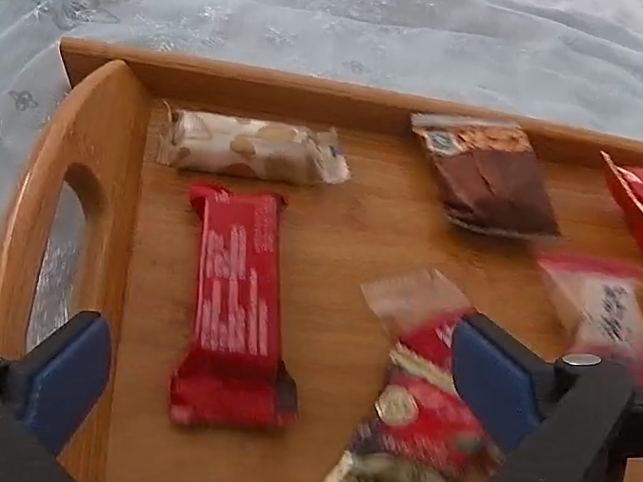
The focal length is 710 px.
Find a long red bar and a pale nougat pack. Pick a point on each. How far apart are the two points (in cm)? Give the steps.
Long red bar: at (233, 303), depth ≈ 21.2 cm
Pale nougat pack: at (251, 143), depth ≈ 27.3 cm
Offset across the image ≈ 4.9 cm
Depth offset = 27.3 − 21.2 = 6.1 cm
Straight-line distance = √(offset across the image² + depth offset²) = √(4.9² + 6.1²) = 7.8 cm
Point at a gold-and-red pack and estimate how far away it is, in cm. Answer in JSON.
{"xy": [413, 437], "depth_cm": 19.1}
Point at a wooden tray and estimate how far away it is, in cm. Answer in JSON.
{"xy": [99, 161], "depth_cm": 24.3}
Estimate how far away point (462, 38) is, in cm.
42.9
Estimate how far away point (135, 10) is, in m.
0.37
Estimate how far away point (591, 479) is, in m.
0.07
